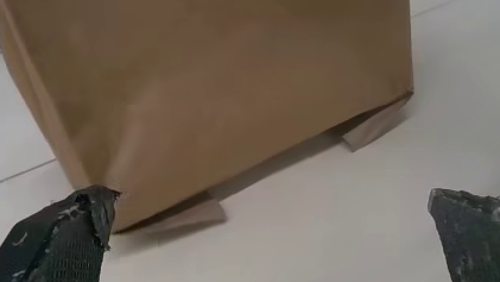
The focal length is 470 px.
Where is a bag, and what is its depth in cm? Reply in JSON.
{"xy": [182, 48], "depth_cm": 21.5}
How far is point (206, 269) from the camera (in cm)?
23.3
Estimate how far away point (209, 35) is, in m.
0.218
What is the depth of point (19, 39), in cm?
18.6
